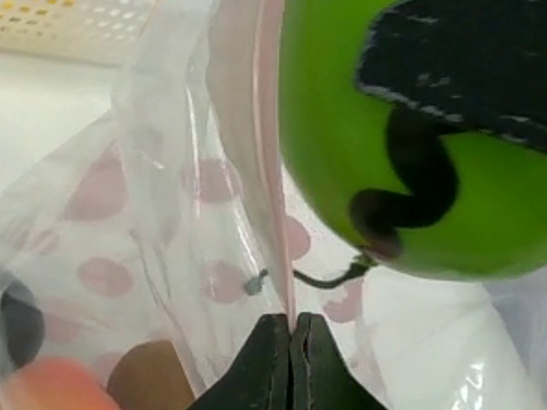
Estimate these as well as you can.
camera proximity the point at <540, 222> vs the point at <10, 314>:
The point at <540, 222>.
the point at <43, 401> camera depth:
0.343 metres.
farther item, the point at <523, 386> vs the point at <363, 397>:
The point at <523, 386>.
